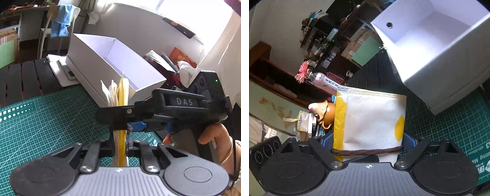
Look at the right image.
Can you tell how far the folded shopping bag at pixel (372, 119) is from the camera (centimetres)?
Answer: ~11.1 centimetres
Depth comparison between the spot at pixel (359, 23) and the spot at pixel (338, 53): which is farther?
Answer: the spot at pixel (338, 53)
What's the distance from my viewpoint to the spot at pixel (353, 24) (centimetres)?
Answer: ~150.7 centimetres
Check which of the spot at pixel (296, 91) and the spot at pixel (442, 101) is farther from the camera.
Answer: the spot at pixel (296, 91)
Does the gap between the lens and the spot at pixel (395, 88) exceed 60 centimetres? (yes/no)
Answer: no
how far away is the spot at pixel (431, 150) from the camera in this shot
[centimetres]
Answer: ~7.7 centimetres
